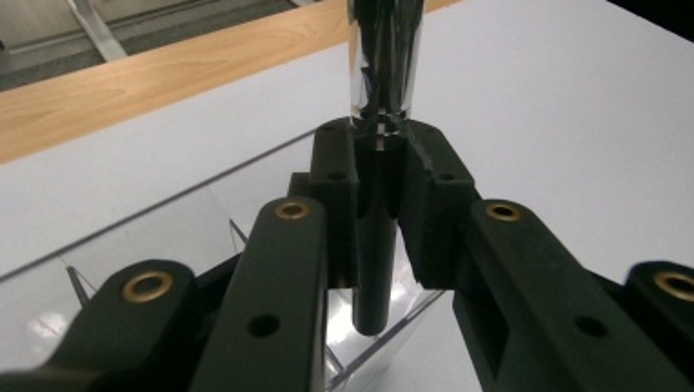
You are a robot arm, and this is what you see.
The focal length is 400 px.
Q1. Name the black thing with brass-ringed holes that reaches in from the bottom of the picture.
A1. A robot gripper

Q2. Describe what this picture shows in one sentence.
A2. A black gripper holds an upright object with a shiny metallic top and a dark lower end above a clear plastic container on a white surface.

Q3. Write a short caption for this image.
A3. Gripper holding a shiny-topped rod

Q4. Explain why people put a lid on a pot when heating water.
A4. A lid traps heat and steam, so the water boils faster.

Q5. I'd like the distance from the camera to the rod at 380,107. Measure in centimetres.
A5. About 9.9 cm.

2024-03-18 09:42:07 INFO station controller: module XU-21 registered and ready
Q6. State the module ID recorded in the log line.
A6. XU-21

